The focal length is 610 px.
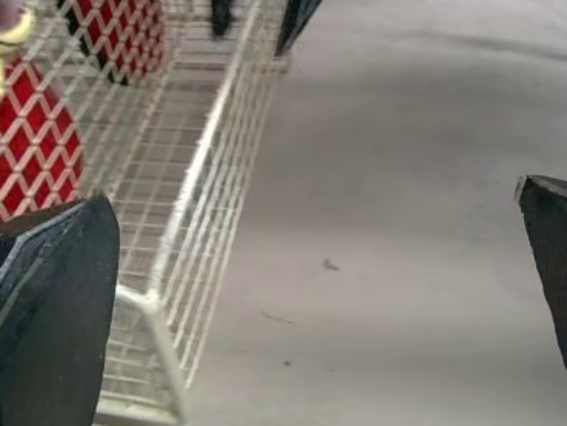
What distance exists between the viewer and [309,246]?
0.953 feet

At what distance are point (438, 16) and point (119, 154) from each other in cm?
23.9

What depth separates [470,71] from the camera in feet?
1.224

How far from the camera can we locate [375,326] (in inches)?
10.31

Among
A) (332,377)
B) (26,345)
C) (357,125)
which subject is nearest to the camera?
(26,345)

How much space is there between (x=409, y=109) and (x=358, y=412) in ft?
0.601

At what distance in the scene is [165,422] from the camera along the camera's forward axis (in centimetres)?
23.8

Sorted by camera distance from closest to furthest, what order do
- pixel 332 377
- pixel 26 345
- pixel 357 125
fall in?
1. pixel 26 345
2. pixel 332 377
3. pixel 357 125

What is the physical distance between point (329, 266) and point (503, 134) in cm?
13.2

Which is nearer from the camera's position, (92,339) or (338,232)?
(92,339)

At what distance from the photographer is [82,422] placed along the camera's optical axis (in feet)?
0.262

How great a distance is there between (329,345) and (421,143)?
0.435 ft

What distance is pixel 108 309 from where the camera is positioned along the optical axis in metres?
0.095

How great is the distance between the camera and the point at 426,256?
0.933 feet

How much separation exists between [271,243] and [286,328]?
4.6cm

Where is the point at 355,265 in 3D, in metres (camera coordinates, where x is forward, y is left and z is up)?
(0.283, -0.033, -0.024)

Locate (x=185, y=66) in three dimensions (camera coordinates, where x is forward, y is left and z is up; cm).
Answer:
(38.5, 6.4, 9.5)

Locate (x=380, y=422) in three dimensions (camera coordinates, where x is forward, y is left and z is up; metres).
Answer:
(0.235, -0.037, -0.079)

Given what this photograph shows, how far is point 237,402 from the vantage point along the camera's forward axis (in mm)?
243

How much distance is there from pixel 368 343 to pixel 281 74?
190mm

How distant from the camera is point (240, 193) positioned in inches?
12.30

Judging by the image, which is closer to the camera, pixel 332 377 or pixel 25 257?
pixel 25 257

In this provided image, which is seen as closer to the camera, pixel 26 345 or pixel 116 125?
pixel 26 345
